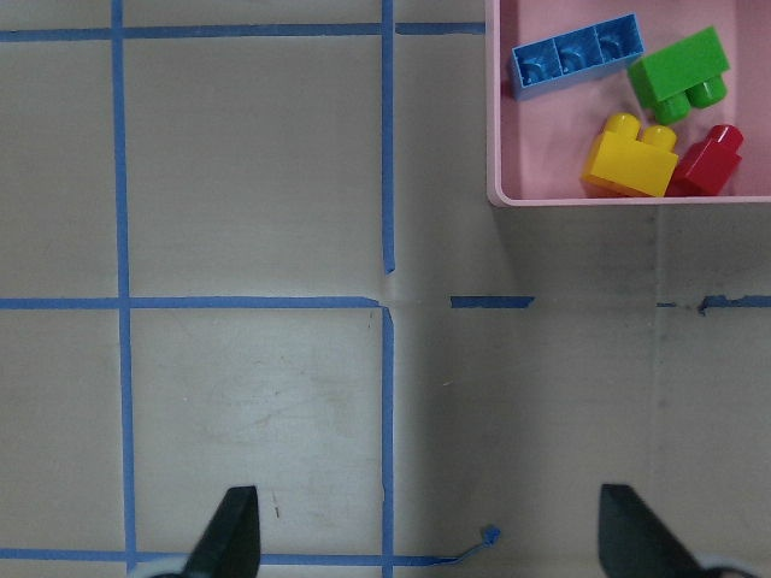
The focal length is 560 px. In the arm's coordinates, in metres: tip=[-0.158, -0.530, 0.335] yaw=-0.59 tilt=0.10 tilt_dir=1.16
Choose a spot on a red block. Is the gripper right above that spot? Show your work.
Red block: at (711, 161)
Going straight down, the gripper lands at: (413, 349)
Gap right in the picture ≈ 0.246 m
Gap up in the picture ≈ 0.152 m
Picture right, in the arm's axes = (cos(yaw), sin(yaw)) = (cos(-0.59), sin(-0.59)) = (0.831, -0.556)
Picture up, in the arm's axes = (-sin(yaw), cos(yaw)) = (0.556, 0.831)
Move = gap right × picture right + gap up × picture up = 0.246 × (0.831, -0.556) + 0.152 × (0.556, 0.831) = (0.289, -0.010) m
New position = tip + move = (-0.158, -0.530) + (0.289, -0.010) = (0.131, -0.540) m
Length of the move = √(0.289² + (-0.010)²) = 0.289 m
Lined up (within 0.02 m)? 0.289 ≥ 0.02, so no
